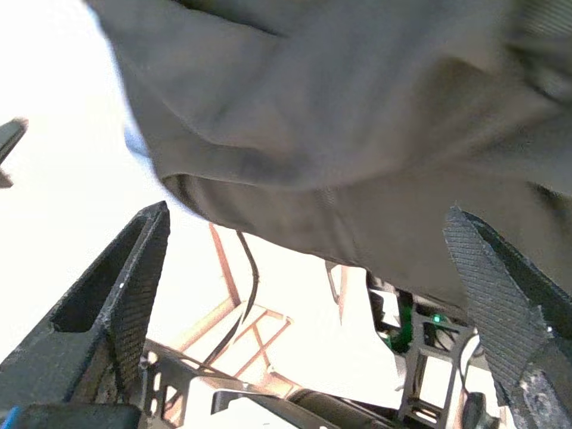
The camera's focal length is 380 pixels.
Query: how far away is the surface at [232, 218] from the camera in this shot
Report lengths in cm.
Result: 46.1 cm
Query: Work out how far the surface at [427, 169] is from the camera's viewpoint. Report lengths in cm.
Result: 25.5 cm
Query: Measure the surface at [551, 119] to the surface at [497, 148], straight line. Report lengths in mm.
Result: 28 mm
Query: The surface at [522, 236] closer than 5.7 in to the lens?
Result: No
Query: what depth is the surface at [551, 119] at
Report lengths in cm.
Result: 18.8 cm
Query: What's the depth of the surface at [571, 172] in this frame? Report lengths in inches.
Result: 7.3 in
